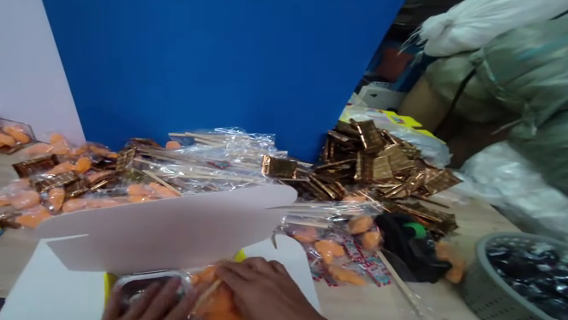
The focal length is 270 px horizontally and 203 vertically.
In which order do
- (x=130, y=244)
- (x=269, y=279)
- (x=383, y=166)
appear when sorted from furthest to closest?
(x=383, y=166) → (x=269, y=279) → (x=130, y=244)

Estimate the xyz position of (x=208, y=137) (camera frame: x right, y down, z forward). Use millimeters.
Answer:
(-178, -72, 628)

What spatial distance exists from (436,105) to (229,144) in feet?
4.046

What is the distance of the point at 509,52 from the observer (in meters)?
1.059

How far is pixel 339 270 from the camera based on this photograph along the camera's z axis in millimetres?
478

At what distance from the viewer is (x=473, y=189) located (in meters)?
0.800

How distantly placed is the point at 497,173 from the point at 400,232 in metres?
0.697

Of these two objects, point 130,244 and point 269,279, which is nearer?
point 130,244

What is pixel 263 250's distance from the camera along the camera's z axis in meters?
0.460

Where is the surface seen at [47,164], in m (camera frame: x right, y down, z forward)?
(-0.553, 0.008, 0.519)

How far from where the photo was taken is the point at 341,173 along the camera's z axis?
2.193 ft

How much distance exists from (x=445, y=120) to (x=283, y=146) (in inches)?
42.40

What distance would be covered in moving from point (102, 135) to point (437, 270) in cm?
75.9

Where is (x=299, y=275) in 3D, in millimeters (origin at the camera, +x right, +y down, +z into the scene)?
(24, 244, 438)

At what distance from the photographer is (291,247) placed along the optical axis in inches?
19.11

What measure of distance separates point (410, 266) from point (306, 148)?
0.379 meters

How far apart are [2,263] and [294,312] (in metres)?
0.455

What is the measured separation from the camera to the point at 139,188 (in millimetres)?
498

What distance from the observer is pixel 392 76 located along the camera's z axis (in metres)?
1.936

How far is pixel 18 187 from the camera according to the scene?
413mm

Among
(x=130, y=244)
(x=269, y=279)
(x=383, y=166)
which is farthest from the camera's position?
(x=383, y=166)
